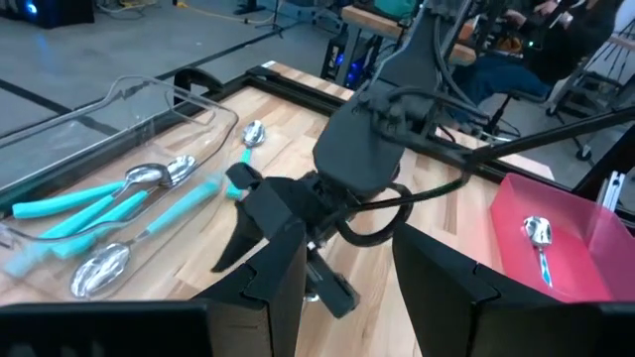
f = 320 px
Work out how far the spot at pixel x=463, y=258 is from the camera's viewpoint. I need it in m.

I'd say 0.078 metres.

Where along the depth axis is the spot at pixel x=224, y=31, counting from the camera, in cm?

Maybe 350.7 centimetres.

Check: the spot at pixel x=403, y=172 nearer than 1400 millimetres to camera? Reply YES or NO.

YES

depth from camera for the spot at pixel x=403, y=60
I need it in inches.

It's 10.2 inches away.

